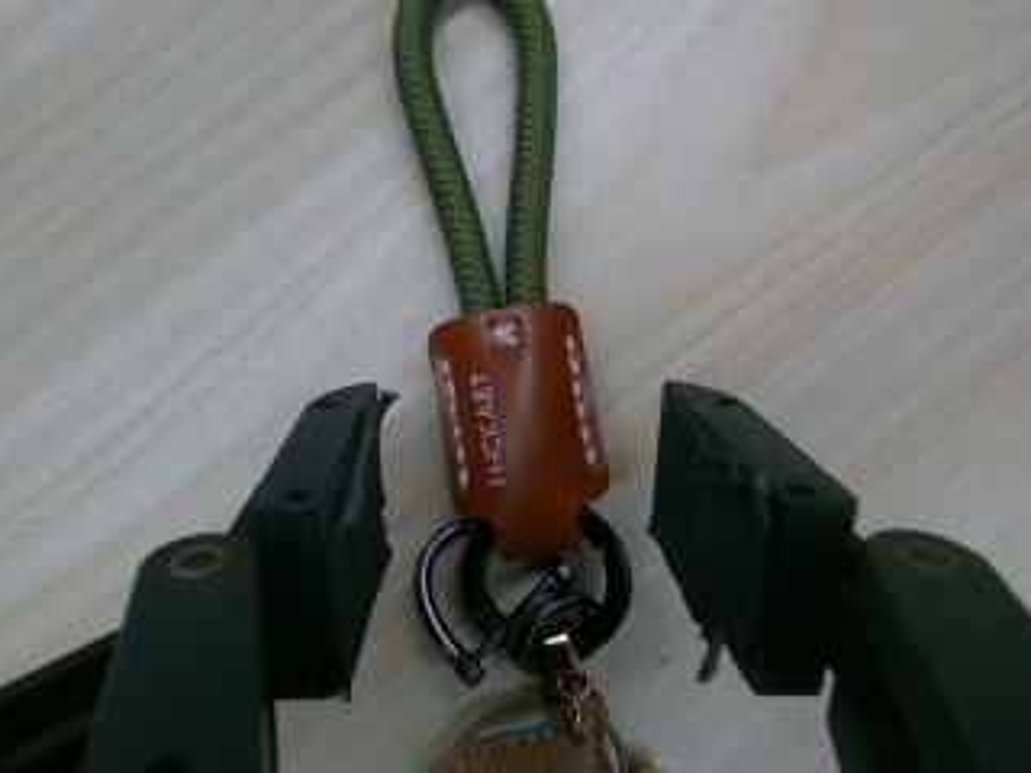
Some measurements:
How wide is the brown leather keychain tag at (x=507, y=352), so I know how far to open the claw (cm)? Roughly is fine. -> 2 centimeters
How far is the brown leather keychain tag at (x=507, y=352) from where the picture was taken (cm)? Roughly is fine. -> 11 centimeters
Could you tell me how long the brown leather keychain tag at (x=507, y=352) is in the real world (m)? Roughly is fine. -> 0.04 meters
